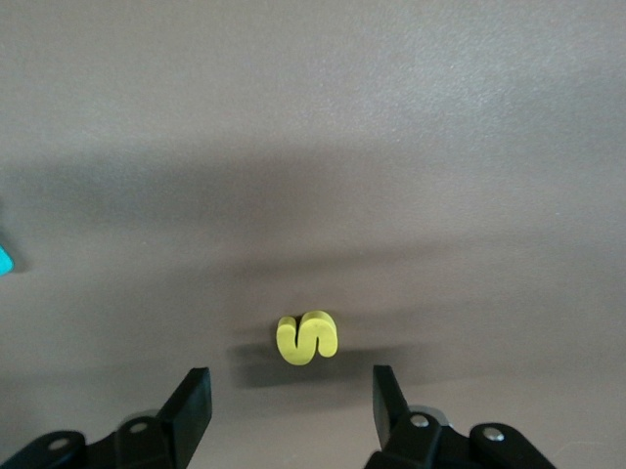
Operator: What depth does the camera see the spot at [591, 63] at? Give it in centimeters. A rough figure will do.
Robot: 13 centimetres
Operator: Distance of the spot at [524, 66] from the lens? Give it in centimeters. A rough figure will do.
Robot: 13 centimetres
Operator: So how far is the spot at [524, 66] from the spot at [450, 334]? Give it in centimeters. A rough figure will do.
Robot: 11 centimetres
